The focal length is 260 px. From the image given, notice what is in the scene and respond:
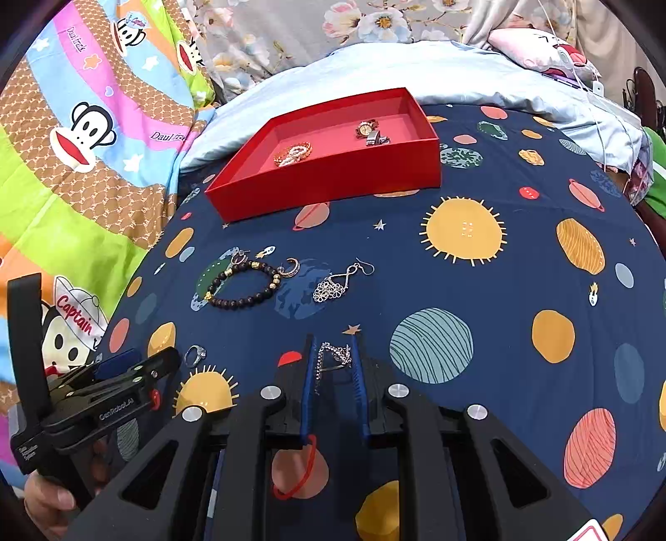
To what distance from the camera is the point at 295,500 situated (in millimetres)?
103

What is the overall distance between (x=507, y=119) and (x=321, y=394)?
1.470ft

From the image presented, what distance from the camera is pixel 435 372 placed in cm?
12.8

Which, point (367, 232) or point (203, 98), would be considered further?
point (203, 98)

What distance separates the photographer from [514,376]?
11.0cm

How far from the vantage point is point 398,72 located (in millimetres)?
478

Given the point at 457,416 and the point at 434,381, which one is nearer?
the point at 457,416

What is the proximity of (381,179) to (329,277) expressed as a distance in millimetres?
104

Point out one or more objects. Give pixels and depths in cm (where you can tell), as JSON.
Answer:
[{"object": "pearl bracelet", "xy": [292, 154]}, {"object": "silver filigree earring", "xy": [333, 356], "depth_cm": 15.3}, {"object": "watch", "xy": [366, 129]}, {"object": "red tray", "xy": [329, 183], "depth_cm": 22.7}, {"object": "pale blue duvet", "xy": [479, 79]}]

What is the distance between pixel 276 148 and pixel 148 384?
40.0cm

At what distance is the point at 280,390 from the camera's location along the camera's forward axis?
0.073 metres

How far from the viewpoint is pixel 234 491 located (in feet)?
0.124

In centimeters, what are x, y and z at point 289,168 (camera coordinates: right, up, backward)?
(-4.0, 10.1, -21.5)

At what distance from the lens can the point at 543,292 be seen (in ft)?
0.424

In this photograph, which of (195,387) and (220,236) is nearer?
(195,387)

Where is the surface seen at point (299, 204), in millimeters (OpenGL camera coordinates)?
(-36, 77, -252)

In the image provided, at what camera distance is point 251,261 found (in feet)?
0.725

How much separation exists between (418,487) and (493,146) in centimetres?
33.4
